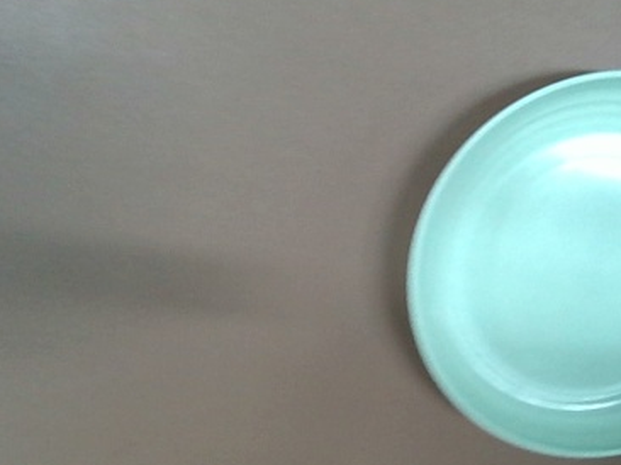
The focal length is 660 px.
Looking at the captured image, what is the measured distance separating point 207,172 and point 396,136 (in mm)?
95

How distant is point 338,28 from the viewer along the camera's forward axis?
317mm

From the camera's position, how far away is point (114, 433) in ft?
1.217

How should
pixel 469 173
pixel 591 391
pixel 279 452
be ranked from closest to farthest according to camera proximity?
1. pixel 469 173
2. pixel 591 391
3. pixel 279 452

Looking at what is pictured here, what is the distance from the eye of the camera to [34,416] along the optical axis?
0.372 metres

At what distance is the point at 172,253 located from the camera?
0.347m

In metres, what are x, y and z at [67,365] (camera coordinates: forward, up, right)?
(0.364, -0.071, -0.128)

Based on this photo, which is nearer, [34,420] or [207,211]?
[207,211]

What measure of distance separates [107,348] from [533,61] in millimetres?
263

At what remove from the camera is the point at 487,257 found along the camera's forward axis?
32.8cm

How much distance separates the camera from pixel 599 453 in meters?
0.324

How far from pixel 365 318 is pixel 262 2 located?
163 mm

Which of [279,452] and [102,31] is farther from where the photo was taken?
[279,452]

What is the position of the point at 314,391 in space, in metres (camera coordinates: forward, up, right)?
(0.358, -0.087, 0.003)

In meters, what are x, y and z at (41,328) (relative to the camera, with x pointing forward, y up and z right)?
(0.361, -0.051, -0.139)

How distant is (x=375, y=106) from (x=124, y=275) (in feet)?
0.506

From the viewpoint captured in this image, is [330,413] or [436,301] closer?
[436,301]

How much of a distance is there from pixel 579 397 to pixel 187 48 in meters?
0.268

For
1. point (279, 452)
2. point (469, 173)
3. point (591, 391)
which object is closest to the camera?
point (469, 173)

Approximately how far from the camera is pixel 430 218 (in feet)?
1.010

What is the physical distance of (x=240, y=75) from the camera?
0.326 metres

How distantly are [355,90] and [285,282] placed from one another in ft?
0.338

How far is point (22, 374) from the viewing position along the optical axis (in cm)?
36.7
